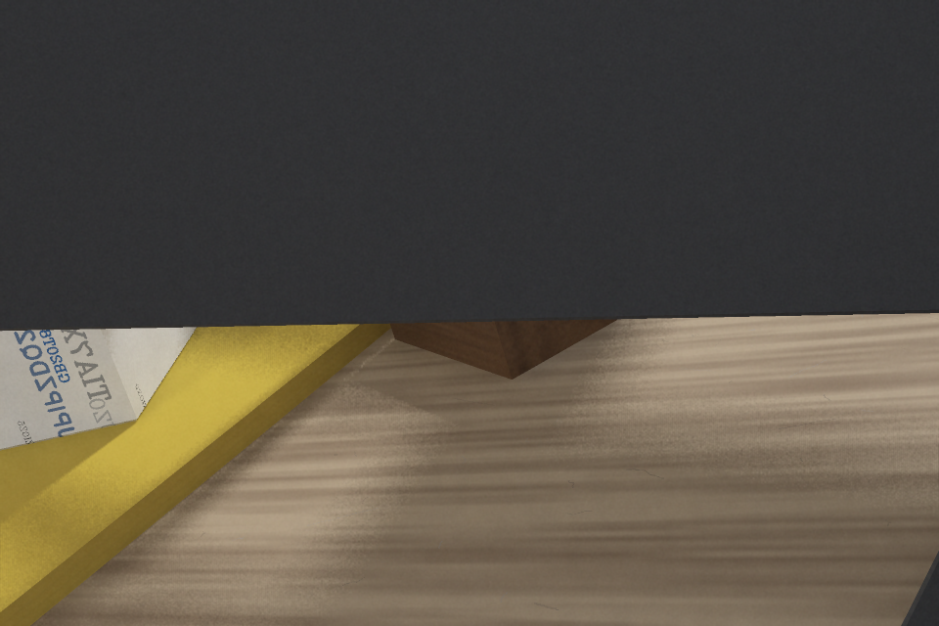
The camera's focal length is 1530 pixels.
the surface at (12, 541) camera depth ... 38.5 cm
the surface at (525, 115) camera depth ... 21.5 cm
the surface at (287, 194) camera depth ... 24.6 cm
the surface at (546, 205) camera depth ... 22.1 cm
